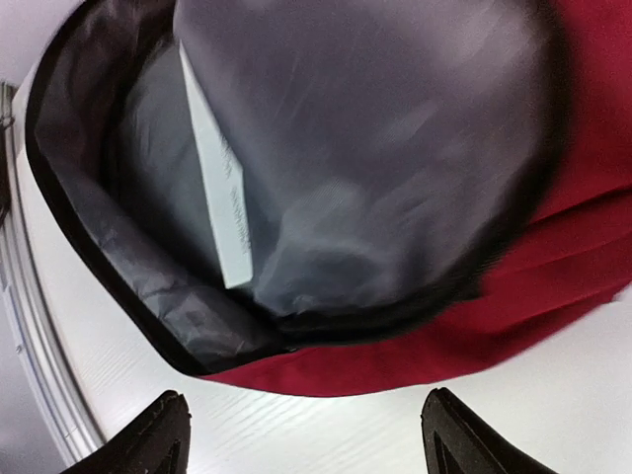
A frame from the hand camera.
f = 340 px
Pick the nearer of pixel x=40, y=321 and pixel x=328, y=373.
=> Pixel x=328, y=373
how much behind pixel x=119, y=442 is pixel x=525, y=317
Roughly is fine.
=> About 9 cm
Give me the range from the camera to pixel x=413, y=461. Roughly is fine.
=> About 17 cm
What's the distance to pixel x=187, y=205 from the camera position? Roughly is fine.
=> About 21 cm
